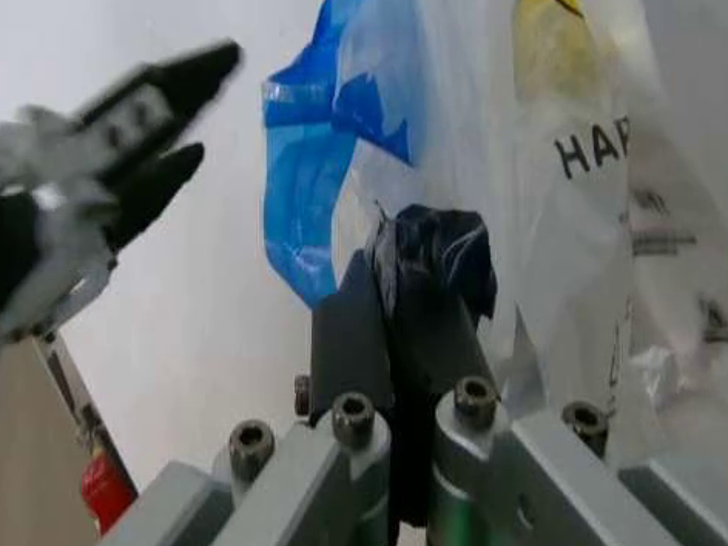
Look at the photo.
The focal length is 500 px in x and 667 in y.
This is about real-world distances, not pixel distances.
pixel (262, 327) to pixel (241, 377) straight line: 3 inches.
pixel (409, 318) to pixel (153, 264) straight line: 24 inches.
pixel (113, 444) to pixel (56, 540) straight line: 49 inches.
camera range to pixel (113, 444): 33 inches.
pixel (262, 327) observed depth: 22 inches.
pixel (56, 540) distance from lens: 69 inches.
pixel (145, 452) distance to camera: 31 inches.
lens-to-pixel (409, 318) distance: 5 inches.
